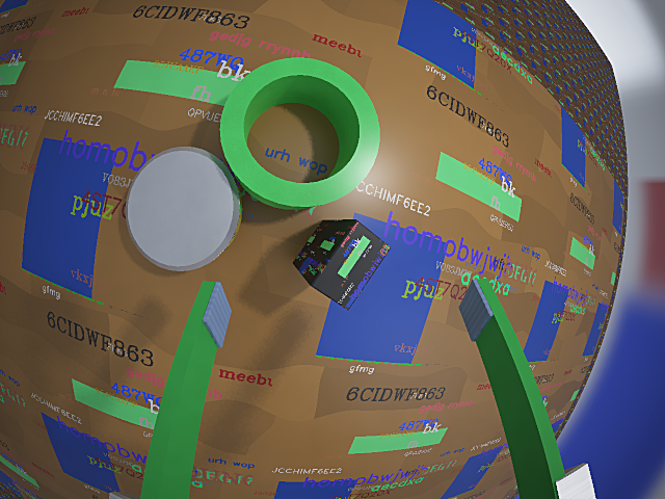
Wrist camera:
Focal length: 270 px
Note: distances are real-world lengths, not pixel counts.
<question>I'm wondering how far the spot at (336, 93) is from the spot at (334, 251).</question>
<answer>Approximately 11 centimetres.</answer>
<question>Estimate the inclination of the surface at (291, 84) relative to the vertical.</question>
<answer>Approximately 0°.</answer>
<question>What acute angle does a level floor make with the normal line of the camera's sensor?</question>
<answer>Approximately 74°.</answer>
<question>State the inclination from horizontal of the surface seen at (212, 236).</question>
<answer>Approximately 0°.</answer>
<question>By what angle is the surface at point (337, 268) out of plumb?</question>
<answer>Approximately 90°.</answer>
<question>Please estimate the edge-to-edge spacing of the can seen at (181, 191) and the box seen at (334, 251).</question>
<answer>Approximately 5 centimetres.</answer>
